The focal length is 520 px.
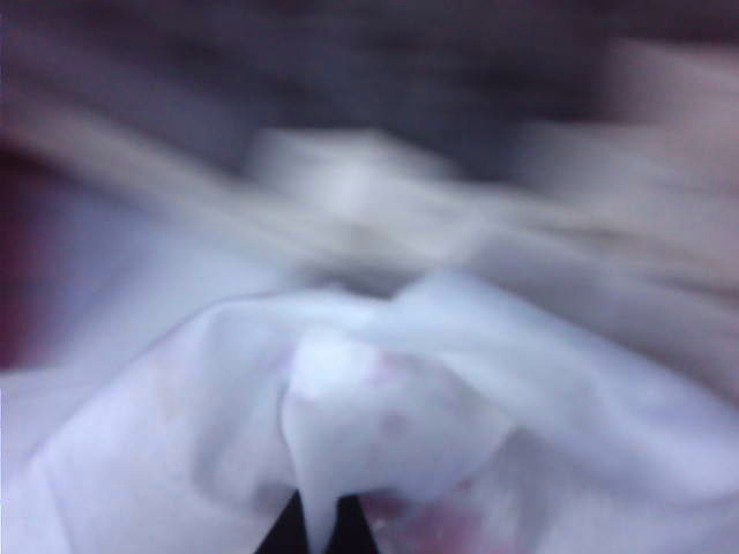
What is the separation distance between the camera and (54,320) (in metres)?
0.130

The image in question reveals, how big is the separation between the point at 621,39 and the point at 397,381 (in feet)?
0.347

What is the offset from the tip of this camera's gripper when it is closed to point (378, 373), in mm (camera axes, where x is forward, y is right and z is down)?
(7, 9, -18)

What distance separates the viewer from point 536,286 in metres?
0.125

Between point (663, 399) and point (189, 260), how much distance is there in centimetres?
11.1

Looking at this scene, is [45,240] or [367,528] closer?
[367,528]

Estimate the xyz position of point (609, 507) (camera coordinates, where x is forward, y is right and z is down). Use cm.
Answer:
(10.5, 4.6, 4.6)

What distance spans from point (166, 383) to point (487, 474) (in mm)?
70

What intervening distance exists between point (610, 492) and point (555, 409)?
19 millimetres

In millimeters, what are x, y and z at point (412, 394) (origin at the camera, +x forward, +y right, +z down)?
(102, 7, 23)

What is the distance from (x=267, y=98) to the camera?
136 millimetres

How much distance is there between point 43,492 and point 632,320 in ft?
0.454

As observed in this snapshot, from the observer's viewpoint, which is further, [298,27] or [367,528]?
[298,27]

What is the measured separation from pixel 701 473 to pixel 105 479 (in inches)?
4.81

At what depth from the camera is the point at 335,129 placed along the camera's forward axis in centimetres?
13.4

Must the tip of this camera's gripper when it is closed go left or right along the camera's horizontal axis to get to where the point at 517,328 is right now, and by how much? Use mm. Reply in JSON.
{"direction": "right", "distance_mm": 38}

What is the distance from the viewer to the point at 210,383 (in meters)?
0.111

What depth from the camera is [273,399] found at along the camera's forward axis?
0.105m

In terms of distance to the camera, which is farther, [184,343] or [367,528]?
[184,343]

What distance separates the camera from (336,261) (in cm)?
12.9

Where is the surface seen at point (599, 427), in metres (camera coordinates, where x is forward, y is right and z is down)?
(0.104, 0.044, 0.030)

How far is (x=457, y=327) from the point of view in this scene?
108 mm

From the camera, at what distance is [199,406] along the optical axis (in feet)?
0.357

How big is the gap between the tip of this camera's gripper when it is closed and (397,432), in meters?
0.016
